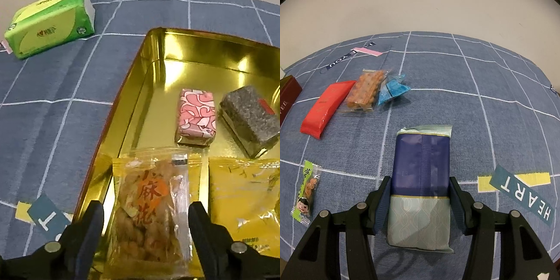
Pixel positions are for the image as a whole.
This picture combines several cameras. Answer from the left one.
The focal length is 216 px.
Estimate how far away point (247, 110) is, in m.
0.17
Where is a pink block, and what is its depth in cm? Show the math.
Position in the image: (196, 116)
Opposite edges: (178, 116), (215, 120)
Size in the image = √((215 - 178)² + (120 - 116)²) = 37 px
Actual size ≈ 3.2 cm
Depth = focal length × actual size / size in the image = 216 × 3.2 / 37 = 18.7 cm
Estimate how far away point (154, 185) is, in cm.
14.1
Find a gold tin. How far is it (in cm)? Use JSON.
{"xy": [142, 71], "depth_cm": 20.1}
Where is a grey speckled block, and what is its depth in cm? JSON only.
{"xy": [251, 120], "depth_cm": 16.7}
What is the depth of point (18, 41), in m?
0.26
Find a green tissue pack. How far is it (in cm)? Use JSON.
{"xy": [50, 22], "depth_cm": 25.0}
